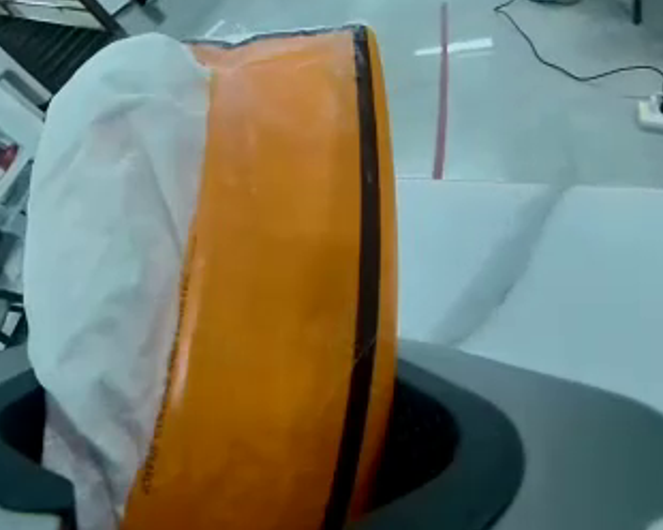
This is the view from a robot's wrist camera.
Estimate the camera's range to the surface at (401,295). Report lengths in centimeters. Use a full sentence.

Relative to the camera, the surface at (401,295) sits at a depth of 46.9 cm.

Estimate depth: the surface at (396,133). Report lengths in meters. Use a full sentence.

The surface at (396,133) lies at roughly 1.101 m from the camera.

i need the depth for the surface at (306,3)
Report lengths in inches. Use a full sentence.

Seen from the camera, the surface at (306,3) lies at a depth of 67.8 in.

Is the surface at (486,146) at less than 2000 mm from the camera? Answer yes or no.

Yes.

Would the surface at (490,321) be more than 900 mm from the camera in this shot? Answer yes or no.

No.

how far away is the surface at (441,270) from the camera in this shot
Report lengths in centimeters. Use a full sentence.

From the viewpoint of this photo, the surface at (441,270) is 46.2 cm away.

